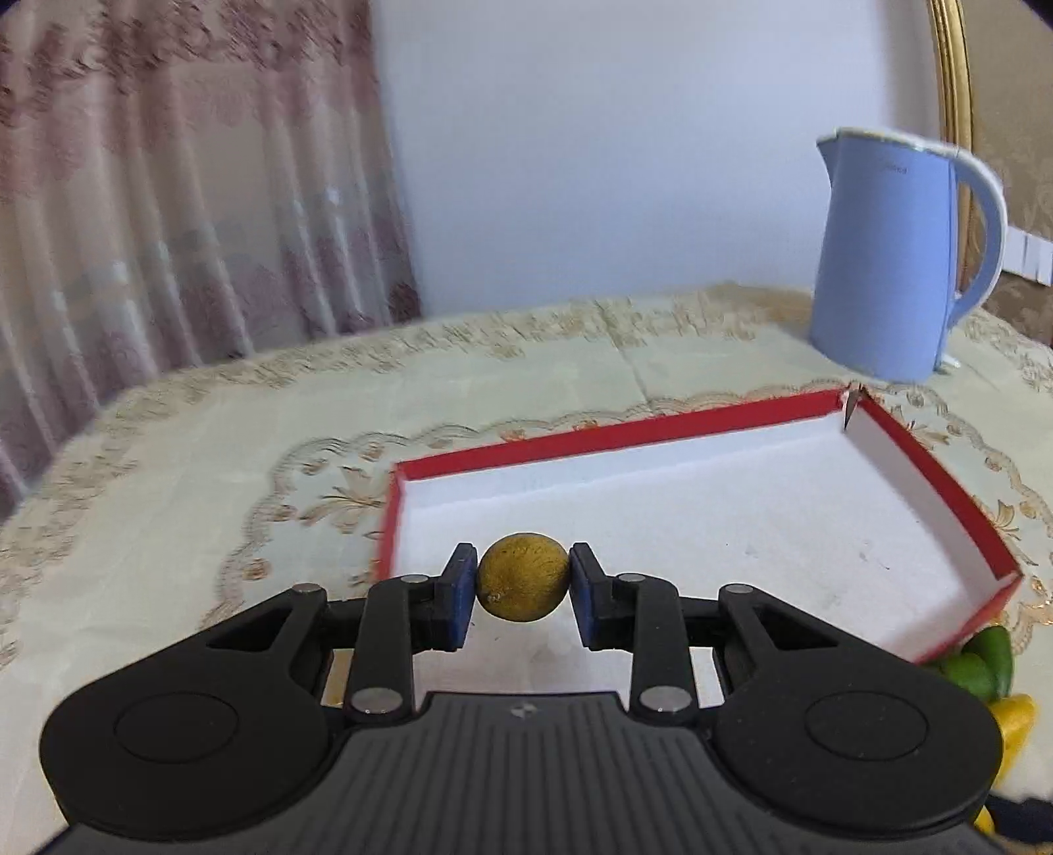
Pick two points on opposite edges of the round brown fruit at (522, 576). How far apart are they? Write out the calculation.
True size ≈ 2.6 cm
Opposite edges: (522, 533), (522, 622)
Apparent size = 622 − 533 = 89 px
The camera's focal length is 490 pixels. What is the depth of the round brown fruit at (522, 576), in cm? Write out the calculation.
Depth = focal length × true size ÷ apparent size = 490 × 2.6 ÷ 89 = 14.3 cm
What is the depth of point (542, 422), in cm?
36.5
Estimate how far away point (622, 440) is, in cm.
29.3
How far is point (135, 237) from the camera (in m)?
0.598
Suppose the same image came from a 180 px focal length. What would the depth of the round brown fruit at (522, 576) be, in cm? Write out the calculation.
Depth = focal length × true size ÷ apparent size = 180 × 2.6 ÷ 89 = 5.3 cm
